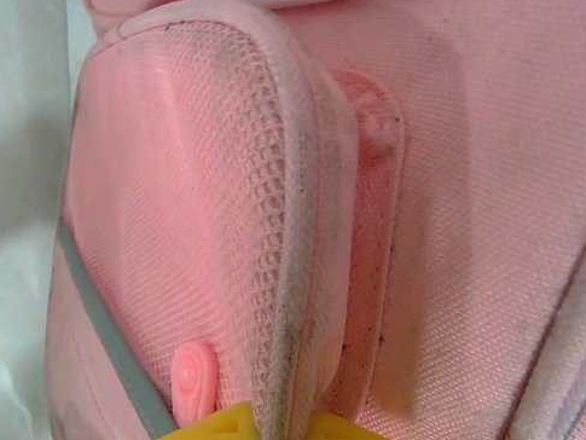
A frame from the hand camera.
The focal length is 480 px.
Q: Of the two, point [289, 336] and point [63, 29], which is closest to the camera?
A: Point [289, 336], by the look of it.
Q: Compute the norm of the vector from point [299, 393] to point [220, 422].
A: Somewhere around 16 mm.
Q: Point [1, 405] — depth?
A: I'd say 599 mm.
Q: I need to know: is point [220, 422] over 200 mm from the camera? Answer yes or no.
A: no
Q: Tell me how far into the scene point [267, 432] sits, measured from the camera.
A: 74 mm, roughly.
